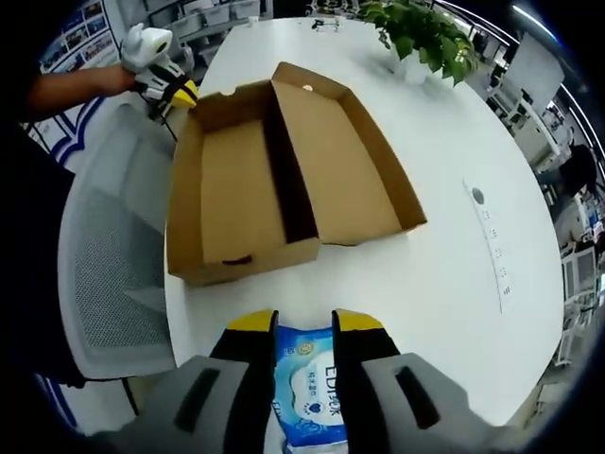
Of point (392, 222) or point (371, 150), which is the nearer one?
point (392, 222)

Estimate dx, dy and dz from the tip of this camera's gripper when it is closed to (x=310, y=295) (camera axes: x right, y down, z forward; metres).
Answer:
(-0.002, 0.035, 0.113)

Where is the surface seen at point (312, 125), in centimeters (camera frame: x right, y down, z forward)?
(1.3, -13.9, 25.6)

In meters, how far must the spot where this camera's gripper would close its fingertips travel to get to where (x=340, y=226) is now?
0.088

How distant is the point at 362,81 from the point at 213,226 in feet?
1.708

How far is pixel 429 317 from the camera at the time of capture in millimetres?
223

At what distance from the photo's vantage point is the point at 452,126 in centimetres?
38.1

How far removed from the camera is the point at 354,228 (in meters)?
0.205

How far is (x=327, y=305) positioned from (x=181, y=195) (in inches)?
9.29

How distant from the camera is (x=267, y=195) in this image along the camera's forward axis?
0.945 ft

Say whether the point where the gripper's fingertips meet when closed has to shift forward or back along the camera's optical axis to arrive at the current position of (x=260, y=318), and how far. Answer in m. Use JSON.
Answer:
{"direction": "back", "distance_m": 0.033}

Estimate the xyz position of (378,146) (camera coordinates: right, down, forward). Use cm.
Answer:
(12.1, -12.5, 28.7)

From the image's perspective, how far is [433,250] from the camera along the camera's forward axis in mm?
260

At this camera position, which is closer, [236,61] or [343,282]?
[343,282]

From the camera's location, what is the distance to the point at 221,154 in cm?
32.1

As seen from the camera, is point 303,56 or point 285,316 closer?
point 285,316

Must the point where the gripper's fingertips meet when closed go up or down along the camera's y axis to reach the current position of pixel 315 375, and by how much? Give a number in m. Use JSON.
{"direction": "down", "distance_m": 0.109}

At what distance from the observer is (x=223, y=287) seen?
24.3cm

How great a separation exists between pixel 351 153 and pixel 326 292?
0.199 meters

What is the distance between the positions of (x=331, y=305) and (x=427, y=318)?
0.487 feet

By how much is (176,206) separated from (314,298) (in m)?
0.204

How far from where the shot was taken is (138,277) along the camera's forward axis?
8.69 inches

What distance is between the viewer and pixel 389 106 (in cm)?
38.9

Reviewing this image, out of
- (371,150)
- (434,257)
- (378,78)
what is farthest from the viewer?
(378,78)

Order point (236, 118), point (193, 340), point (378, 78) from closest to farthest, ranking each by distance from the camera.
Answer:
1. point (193, 340)
2. point (236, 118)
3. point (378, 78)

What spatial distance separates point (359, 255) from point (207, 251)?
0.211 metres

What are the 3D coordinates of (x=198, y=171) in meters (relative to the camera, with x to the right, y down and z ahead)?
(-0.176, -0.088, 0.296)
